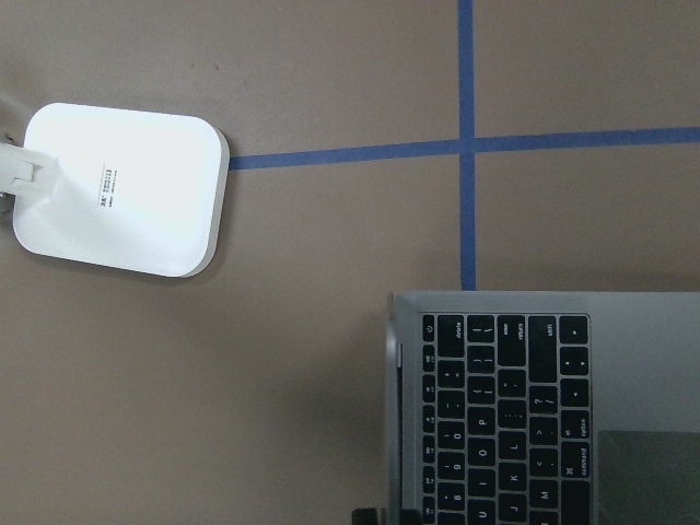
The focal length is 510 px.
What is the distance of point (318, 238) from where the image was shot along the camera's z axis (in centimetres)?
36.6

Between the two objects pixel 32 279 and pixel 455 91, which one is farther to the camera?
pixel 32 279

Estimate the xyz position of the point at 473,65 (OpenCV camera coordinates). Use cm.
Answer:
(8.4, -13.7, 34.7)

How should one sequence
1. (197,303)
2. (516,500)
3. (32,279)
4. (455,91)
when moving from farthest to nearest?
(32,279) → (197,303) → (455,91) → (516,500)

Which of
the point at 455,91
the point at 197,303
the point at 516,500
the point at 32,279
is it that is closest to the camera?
the point at 516,500

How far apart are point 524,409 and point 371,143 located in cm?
20.5

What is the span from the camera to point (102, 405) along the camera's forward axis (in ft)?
1.305

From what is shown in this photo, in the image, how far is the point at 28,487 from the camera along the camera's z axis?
409 millimetres

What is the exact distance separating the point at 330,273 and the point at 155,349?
0.150 meters

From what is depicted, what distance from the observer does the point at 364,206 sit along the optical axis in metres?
0.360

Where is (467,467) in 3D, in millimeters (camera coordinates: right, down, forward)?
(76, 131, 328)

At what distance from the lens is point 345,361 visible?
359 millimetres

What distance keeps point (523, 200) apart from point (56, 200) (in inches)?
13.86

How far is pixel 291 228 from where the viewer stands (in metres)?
0.371

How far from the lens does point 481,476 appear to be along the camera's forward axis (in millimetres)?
324

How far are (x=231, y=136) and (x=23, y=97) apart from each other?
0.637 feet

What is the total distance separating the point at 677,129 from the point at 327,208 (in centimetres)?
23.2

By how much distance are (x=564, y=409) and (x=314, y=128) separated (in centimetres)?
25.4

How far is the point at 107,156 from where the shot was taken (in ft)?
1.284

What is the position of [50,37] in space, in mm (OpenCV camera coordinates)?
(-250, -190, 421)

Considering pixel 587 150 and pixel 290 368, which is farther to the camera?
pixel 290 368

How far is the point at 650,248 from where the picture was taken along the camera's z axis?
12.60 inches

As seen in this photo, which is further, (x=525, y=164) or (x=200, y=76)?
(x=200, y=76)
